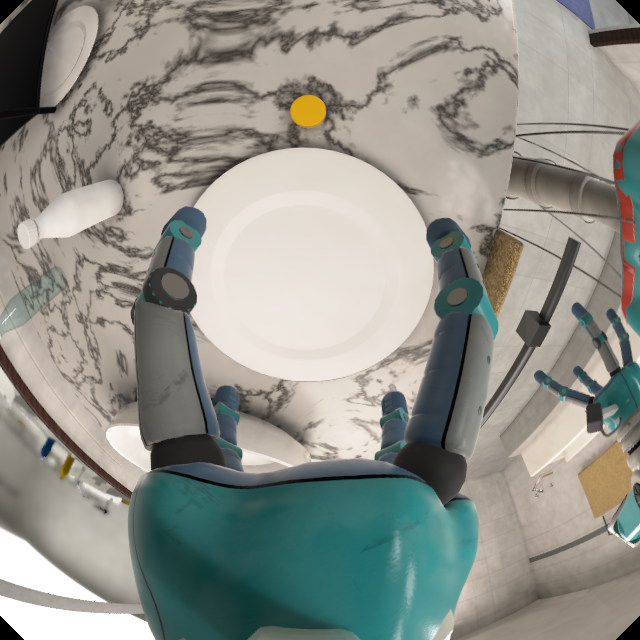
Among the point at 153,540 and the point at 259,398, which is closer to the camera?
the point at 153,540

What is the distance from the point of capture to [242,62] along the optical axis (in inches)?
8.97

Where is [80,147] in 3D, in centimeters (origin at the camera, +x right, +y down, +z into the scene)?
(-43.9, -31.6, 25.9)

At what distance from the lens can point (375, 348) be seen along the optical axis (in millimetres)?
496

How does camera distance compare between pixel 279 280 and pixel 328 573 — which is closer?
pixel 328 573

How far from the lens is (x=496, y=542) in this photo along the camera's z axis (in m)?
2.360

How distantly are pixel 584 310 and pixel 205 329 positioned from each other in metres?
0.589

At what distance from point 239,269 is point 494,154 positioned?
18.14 inches

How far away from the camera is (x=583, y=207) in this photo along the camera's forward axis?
337 millimetres

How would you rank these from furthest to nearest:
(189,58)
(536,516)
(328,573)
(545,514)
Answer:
(536,516) → (545,514) → (189,58) → (328,573)

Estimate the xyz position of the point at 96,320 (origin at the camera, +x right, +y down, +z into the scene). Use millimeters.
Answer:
(-545, 1, 477)

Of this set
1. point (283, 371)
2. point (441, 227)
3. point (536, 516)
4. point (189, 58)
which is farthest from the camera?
point (536, 516)

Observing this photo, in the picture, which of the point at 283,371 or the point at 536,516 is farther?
the point at 536,516

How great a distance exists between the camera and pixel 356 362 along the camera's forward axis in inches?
20.34

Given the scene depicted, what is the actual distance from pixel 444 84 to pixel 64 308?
93.1cm

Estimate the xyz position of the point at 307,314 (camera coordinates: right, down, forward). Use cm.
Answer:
(-2.2, -1.0, 46.0)

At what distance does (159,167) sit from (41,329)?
72.1 centimetres

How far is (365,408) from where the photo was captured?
62.4 centimetres

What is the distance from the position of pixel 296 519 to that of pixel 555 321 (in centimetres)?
250.7

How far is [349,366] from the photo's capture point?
0.523 metres

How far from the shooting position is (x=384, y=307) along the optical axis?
0.447 m

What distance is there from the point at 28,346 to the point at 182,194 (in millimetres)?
1049

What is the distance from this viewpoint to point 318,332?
483 millimetres
